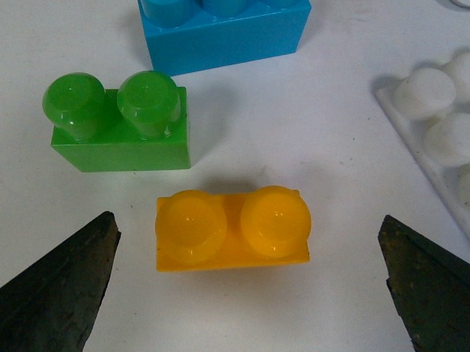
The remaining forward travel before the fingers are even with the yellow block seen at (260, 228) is 0.4 inches.
